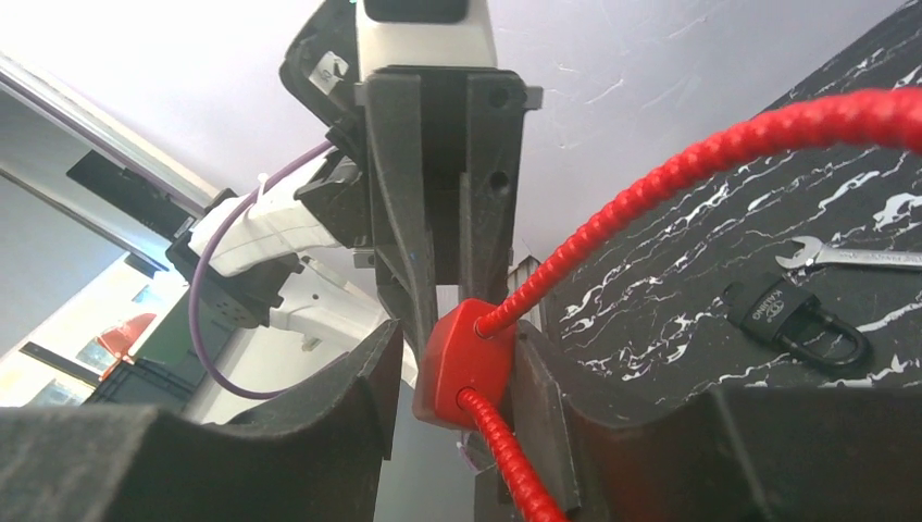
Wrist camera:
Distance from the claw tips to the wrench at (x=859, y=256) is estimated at 411 mm.
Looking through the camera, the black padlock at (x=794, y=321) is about 384 mm away.
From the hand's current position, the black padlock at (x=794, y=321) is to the right.
